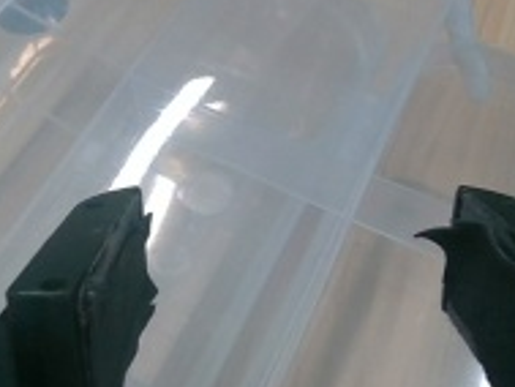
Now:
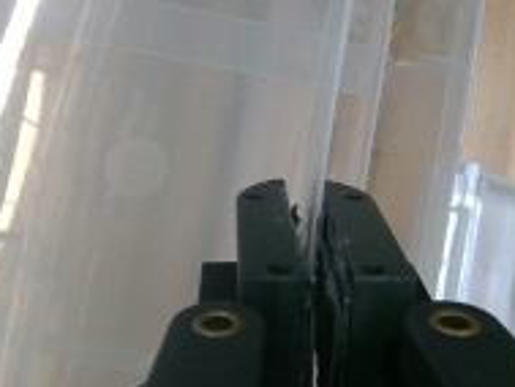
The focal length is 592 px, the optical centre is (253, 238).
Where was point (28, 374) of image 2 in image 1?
out of view
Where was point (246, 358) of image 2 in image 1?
on the gripper
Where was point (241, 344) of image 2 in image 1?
on the gripper
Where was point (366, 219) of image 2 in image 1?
on the gripper
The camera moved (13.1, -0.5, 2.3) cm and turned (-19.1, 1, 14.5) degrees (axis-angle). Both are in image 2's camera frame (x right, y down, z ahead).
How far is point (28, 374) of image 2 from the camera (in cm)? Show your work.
Match in image 1: out of view, so can't triangulate
Estimated depth ≈ 20.2 cm
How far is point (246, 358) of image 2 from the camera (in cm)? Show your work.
Match in image 1: it moves with the camera, so can't triangulate
Estimated depth ≈ 7.0 cm
